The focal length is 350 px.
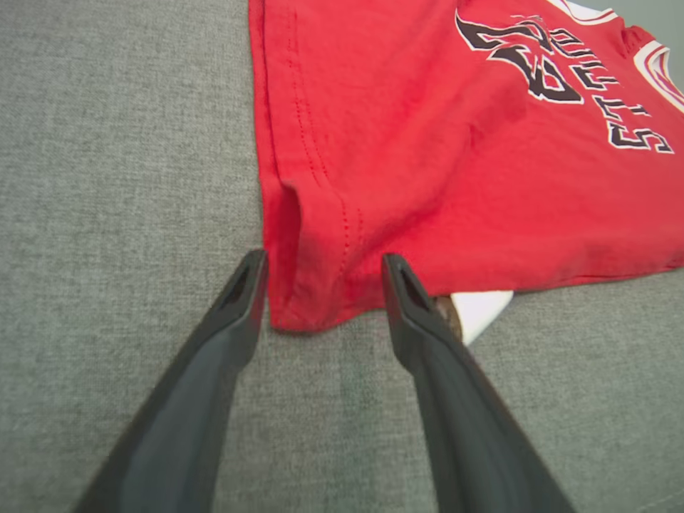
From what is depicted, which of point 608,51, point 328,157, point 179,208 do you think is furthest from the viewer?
point 608,51

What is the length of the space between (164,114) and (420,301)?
10.9 centimetres

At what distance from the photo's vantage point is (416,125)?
159mm

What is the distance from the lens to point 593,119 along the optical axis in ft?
0.694

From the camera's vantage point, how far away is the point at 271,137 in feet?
0.424

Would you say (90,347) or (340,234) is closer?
(90,347)

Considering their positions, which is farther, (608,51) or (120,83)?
(608,51)

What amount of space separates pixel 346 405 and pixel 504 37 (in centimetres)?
24.1

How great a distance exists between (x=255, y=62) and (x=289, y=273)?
0.324ft

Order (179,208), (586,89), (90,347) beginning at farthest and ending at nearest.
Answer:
(586,89) → (179,208) → (90,347)

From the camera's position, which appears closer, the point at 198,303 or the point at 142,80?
the point at 198,303

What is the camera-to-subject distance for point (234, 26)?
0.512ft

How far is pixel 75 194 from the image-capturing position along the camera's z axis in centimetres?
9.7

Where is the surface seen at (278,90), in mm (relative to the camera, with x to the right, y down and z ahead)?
(-26, -68, 139)

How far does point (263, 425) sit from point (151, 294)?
1.88 inches

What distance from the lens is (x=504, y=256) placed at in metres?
0.140

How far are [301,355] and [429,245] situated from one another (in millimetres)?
65

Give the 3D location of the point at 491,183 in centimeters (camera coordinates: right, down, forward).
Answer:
(6.6, -3.3, 15.9)

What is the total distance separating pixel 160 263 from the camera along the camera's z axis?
0.099 m

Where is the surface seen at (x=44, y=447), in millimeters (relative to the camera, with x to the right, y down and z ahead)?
(-70, 45, 75)

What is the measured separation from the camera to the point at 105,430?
81 millimetres

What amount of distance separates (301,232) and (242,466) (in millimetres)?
66

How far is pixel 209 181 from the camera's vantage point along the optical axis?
11.5 cm
